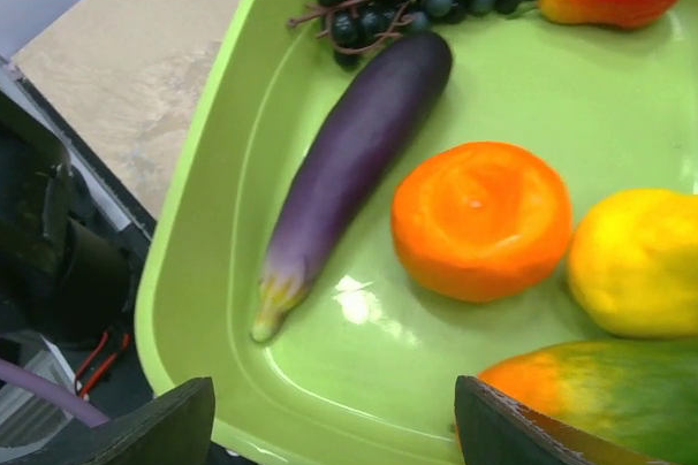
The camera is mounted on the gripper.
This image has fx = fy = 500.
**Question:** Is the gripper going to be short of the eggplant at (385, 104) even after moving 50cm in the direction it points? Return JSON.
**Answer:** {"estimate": false}

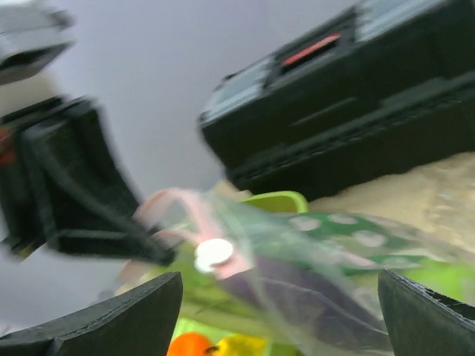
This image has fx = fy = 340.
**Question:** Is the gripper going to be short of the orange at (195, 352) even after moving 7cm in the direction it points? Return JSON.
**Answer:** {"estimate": true}

